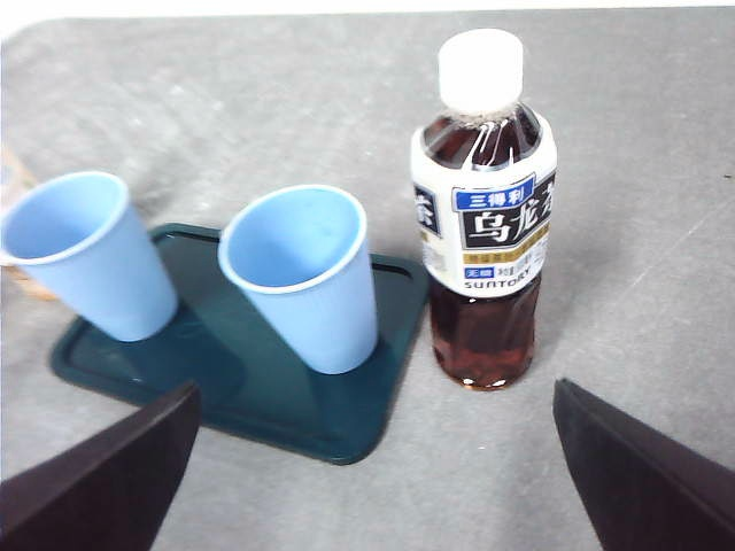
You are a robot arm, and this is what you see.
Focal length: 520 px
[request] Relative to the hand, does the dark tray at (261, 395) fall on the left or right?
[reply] left
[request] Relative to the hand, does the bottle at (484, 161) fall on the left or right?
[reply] right
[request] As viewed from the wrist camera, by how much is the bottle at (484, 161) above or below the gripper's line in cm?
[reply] up: 4.1 centimetres
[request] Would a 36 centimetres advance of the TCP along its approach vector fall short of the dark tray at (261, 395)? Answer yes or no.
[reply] no
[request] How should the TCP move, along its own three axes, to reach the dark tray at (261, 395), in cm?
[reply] left: 7.7 centimetres, then down: 12.8 centimetres, then forward: 18.8 centimetres
